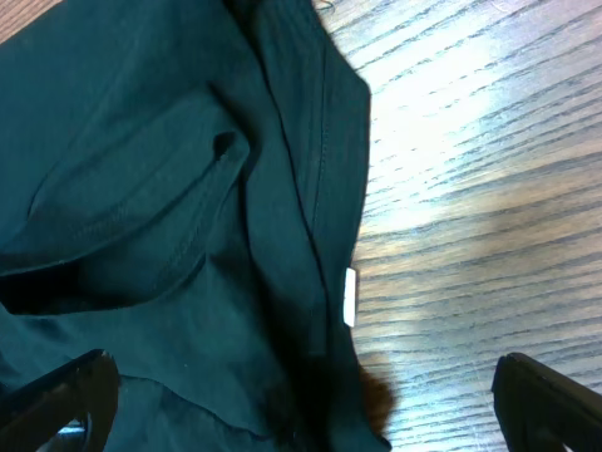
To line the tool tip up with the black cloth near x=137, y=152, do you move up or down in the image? up
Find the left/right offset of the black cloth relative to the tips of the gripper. left 83 mm
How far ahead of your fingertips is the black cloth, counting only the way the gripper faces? approx. 124 mm
